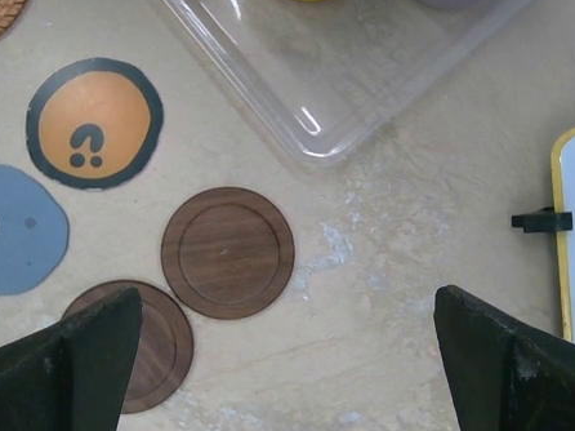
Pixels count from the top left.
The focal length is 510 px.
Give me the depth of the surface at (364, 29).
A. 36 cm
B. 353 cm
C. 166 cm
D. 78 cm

A

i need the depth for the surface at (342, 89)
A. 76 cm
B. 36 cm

B

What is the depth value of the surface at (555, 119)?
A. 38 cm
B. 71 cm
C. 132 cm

A

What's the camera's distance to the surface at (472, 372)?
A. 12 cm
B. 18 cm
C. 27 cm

A

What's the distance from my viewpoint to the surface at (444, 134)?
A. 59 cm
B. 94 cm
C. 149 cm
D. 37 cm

D

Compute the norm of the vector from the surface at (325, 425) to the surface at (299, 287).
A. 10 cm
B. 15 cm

A

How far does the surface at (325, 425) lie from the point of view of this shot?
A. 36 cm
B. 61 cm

A

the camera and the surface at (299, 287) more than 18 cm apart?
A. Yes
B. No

A

